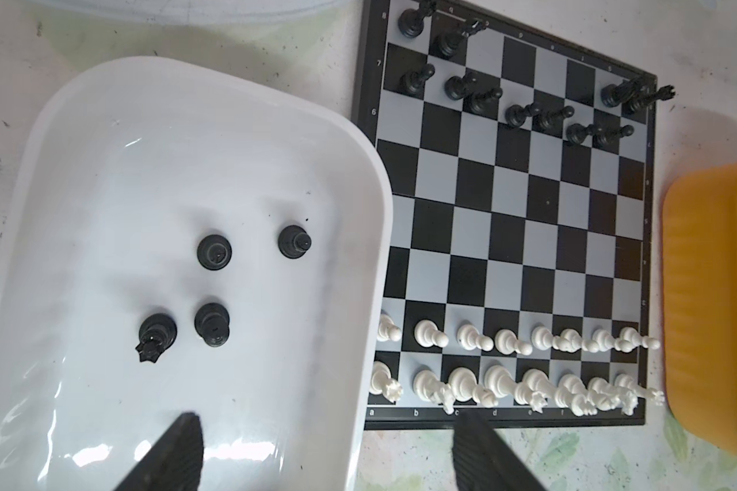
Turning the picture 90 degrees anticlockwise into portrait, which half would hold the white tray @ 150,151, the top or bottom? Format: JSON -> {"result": "bottom"}
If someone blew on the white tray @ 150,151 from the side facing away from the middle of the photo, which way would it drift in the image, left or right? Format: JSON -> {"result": "right"}
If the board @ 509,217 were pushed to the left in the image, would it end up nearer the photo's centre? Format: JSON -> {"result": "yes"}
